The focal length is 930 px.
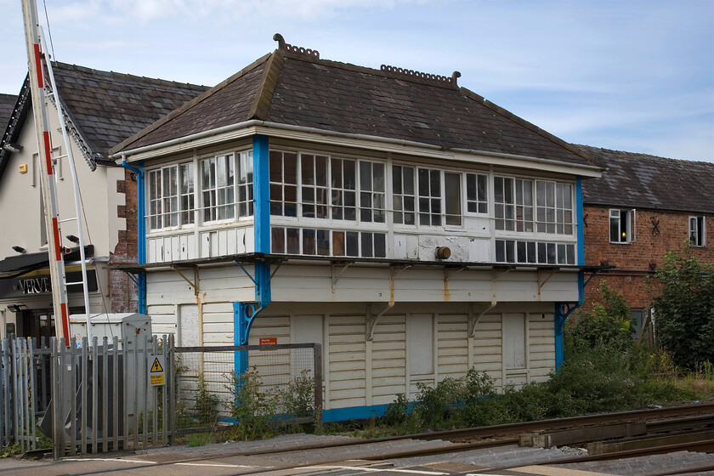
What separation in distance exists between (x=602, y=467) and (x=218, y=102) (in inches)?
408

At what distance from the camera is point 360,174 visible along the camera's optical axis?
17422mm

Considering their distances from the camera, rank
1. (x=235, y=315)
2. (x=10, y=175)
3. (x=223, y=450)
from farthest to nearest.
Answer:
(x=10, y=175), (x=235, y=315), (x=223, y=450)

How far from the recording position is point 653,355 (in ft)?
81.0

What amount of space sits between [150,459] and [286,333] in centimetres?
494

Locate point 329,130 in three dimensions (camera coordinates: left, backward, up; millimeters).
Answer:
(486, -16438, 1893)

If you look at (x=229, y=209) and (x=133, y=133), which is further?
(x=133, y=133)

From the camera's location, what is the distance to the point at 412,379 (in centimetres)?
1861

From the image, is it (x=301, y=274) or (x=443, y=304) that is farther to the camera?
(x=443, y=304)

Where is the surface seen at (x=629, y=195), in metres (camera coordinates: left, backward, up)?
(-9.01, -30.88, 1.39)

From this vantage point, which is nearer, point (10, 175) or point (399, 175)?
point (399, 175)

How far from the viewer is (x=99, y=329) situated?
53.6ft

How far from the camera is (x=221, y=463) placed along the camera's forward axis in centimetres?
1155

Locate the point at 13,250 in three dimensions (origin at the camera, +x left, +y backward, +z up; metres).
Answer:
(8.55, -23.22, -0.31)

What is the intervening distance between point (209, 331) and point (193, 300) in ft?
2.48

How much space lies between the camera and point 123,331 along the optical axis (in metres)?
15.8

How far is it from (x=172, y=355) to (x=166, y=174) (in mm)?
5397

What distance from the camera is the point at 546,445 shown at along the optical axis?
13.3m

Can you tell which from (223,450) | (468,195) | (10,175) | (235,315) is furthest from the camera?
(10,175)

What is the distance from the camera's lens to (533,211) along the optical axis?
66.0 ft

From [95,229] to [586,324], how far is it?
1291cm

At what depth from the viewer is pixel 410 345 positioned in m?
18.7

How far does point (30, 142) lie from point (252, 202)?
9.49m
